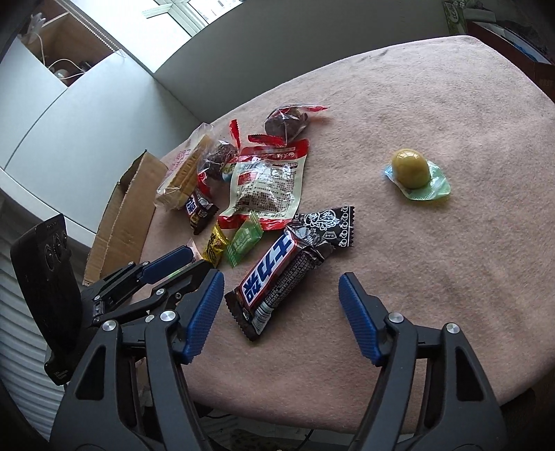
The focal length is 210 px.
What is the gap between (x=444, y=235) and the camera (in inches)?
3.97

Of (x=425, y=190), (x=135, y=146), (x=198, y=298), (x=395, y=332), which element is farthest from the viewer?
(x=135, y=146)

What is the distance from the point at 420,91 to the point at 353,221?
0.169 m

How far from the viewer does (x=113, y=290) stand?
0.435 ft

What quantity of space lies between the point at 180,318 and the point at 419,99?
9.92 inches

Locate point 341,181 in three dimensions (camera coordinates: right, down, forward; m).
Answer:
(0.049, -0.029, 0.161)

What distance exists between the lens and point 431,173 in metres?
0.119

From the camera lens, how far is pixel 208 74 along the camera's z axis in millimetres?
633

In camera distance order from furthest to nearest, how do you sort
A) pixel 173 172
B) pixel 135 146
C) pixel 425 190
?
1. pixel 135 146
2. pixel 173 172
3. pixel 425 190

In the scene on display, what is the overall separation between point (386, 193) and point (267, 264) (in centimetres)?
9.4

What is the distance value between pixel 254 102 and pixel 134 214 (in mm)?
267

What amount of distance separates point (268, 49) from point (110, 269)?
75.5cm

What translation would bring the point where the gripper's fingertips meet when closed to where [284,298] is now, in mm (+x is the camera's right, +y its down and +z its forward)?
(3, 18, 11)

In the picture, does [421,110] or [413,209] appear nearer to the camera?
[413,209]

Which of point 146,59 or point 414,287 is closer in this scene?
point 414,287

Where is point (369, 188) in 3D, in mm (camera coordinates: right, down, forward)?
(66, -22, 144)

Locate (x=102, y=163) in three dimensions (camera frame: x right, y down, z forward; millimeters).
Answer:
(-480, -152, 421)

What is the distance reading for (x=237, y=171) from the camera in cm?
20.9

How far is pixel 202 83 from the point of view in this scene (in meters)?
0.663

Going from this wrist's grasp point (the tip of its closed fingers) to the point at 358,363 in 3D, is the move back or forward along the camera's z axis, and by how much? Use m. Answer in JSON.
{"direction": "back", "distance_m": 0.034}

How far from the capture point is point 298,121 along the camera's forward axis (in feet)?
0.655

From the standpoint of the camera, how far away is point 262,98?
0.308 m

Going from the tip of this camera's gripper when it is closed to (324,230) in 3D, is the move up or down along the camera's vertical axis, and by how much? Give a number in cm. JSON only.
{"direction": "up", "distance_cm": 2.9}

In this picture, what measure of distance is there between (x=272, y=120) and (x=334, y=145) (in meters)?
0.066

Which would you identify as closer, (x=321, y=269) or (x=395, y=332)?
(x=395, y=332)

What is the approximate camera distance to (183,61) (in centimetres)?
57.0

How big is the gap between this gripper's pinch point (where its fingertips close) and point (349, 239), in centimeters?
5.0
